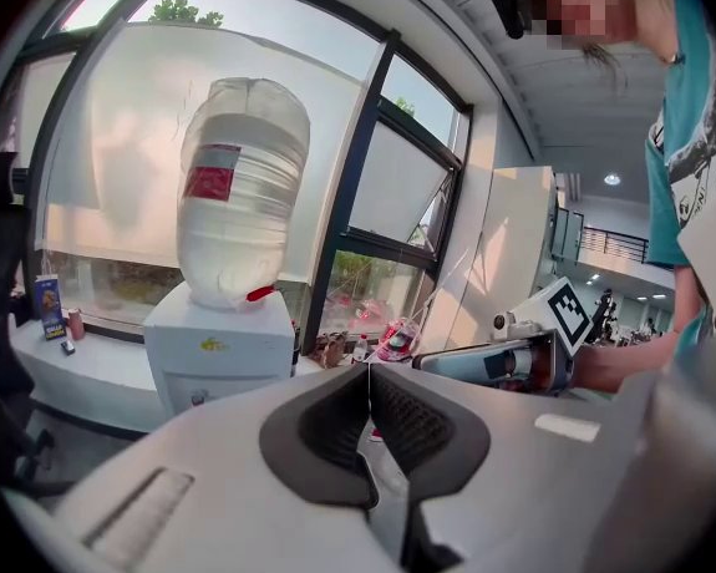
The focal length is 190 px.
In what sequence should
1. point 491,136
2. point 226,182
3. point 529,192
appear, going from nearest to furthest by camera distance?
point 226,182
point 529,192
point 491,136

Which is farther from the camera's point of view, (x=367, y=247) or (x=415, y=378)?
(x=367, y=247)

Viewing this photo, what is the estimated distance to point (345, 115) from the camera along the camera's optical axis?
0.795m

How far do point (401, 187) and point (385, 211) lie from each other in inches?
8.31

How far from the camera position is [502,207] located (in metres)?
0.989

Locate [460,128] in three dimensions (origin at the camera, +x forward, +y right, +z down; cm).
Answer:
(120.8, 89.1, -138.8)

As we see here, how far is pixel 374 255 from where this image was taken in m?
1.097

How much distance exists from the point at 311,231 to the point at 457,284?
1051 millimetres

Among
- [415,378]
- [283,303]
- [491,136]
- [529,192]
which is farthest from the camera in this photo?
[491,136]

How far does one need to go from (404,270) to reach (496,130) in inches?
54.73

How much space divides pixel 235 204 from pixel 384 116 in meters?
1.082

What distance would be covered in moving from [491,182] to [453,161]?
336mm

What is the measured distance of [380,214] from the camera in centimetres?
111.7

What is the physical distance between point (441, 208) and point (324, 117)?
1.065 metres

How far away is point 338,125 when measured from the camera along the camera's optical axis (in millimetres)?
801

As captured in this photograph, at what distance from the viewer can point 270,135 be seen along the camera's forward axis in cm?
26.7

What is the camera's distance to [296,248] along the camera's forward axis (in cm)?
92.8

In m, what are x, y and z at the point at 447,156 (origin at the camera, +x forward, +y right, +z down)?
(1.131, 0.663, -0.969)

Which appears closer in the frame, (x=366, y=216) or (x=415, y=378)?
(x=415, y=378)

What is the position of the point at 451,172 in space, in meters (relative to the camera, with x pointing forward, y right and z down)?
(1.250, 0.742, -0.910)

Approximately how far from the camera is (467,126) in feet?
3.750

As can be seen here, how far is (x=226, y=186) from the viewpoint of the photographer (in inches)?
10.11
